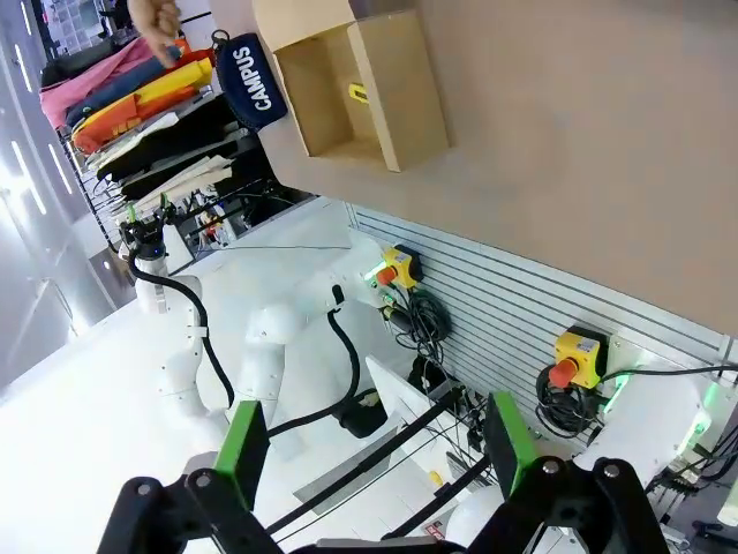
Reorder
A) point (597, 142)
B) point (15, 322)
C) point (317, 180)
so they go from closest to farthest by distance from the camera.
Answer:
point (597, 142)
point (317, 180)
point (15, 322)

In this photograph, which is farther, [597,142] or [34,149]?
[34,149]

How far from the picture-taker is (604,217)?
1.187 ft

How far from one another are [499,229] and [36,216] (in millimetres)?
5169

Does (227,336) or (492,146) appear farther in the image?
(227,336)

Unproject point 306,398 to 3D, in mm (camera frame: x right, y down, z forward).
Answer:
(-390, 689, 2467)

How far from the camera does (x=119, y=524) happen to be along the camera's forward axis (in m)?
0.076

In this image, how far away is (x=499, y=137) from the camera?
16.63 inches

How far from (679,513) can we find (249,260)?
200.8 centimetres

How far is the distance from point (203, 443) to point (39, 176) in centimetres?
562.9

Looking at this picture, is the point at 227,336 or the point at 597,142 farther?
the point at 227,336

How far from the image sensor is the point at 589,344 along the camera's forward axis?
23.86 inches

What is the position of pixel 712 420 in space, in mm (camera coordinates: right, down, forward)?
(503, 199, 443)

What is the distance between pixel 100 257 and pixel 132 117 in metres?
5.180

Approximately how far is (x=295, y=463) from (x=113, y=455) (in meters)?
1.172

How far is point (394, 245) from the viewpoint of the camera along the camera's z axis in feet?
3.441

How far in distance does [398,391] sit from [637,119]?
3.907ft

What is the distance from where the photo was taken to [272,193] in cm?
341.2

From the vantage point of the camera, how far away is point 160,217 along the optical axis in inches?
37.24

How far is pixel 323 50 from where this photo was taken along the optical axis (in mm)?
589

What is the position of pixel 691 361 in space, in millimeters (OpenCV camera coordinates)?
(453, 108, 461)

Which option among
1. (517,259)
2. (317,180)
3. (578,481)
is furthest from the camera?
(317,180)

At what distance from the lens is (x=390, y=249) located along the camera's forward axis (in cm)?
102.0
